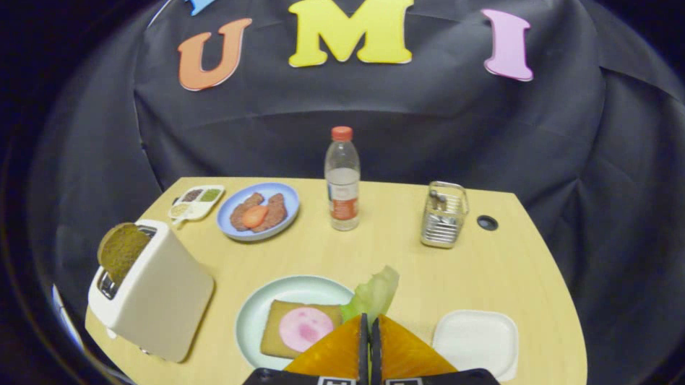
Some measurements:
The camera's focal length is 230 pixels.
The metal cutlery holder at (444, 215) and the bread at (275, 327) differ in depth, and the closer of them is the bread.
In this photo, of the small sauce dish at (196, 201) and the bottle at (342, 180), the more distant one is the small sauce dish.
Along the camera's viewing axis, the table at (541, 297) is 325 millimeters out.
The real-world width of the metal cutlery holder at (444, 215) is close to 76 millimeters.
